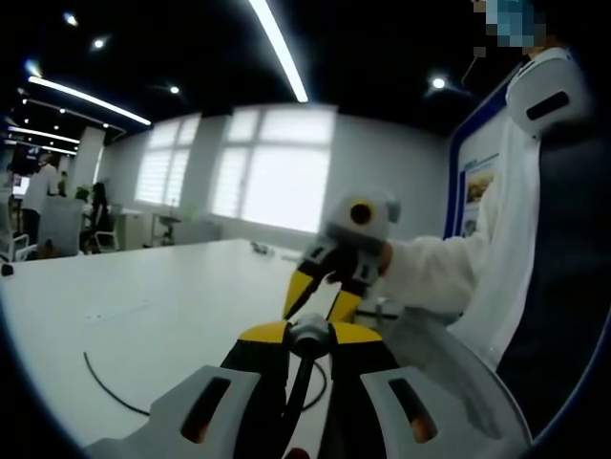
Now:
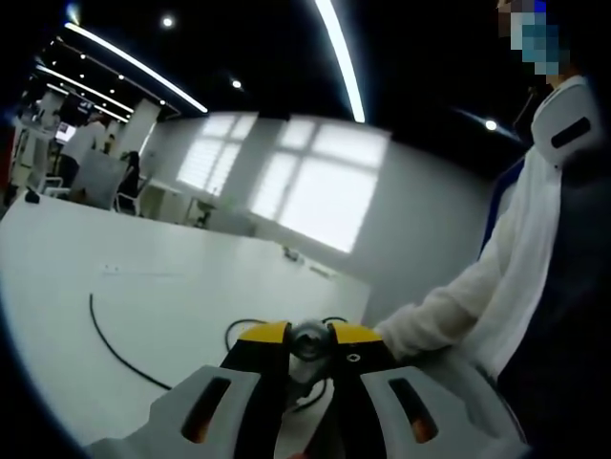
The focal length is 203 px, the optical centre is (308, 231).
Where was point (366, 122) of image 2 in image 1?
[309, 101]
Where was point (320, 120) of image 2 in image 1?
[263, 107]
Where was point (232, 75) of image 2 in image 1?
[169, 81]
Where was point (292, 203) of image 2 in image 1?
[251, 195]
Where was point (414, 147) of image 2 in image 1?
[363, 116]
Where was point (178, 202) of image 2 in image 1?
[140, 223]
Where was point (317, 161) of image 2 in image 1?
[267, 148]
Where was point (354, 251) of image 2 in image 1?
[320, 230]
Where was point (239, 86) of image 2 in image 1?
[177, 91]
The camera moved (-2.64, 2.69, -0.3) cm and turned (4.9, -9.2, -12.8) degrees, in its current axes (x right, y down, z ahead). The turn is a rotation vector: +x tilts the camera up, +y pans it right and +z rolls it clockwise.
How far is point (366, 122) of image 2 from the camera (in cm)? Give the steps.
Match in image 1: (309, 101)
Lens distortion: too large to triangulate
Estimated depth ≈ 251.6 cm
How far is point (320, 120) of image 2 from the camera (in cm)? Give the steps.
Match in image 1: (263, 107)
Lens distortion: too large to triangulate
Estimated depth ≈ 273.3 cm
